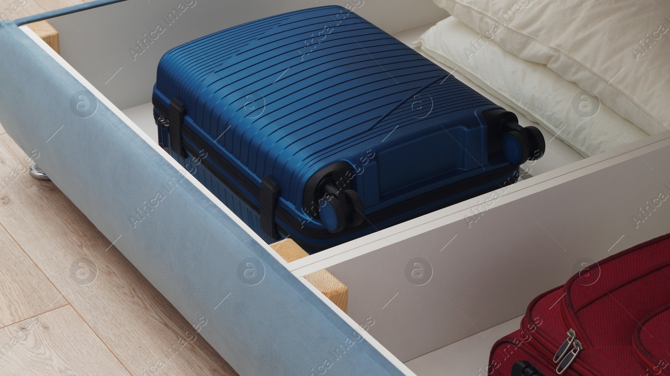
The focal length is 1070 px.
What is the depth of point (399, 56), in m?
1.487
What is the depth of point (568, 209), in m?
1.240
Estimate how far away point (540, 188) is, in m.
1.196
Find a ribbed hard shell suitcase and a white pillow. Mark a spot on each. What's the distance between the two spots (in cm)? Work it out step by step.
Ribbed hard shell suitcase: at (330, 126), depth ≈ 132.2 cm
White pillow: at (529, 89), depth ≈ 156.2 cm
Difference in the image plane ≈ 29.8 cm
Depth difference = 156.2 − 132.2 = 24.0 cm
Straight-line distance = √(difference in the image plane² + depth difference²) = √(29.8² + 24.0²) = 38.3 cm
